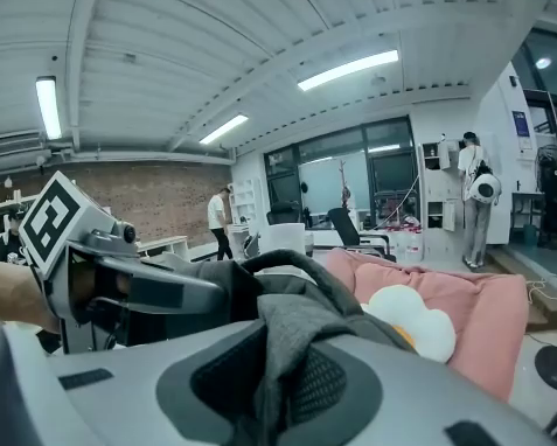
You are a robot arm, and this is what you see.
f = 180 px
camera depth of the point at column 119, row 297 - 0.1 metres
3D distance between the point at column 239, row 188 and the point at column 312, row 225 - 2.2 metres
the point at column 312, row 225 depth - 4.3 metres
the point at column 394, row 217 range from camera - 3.3 metres
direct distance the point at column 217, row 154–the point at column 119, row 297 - 5.1 metres
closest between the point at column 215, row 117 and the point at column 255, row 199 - The point at column 215, row 117
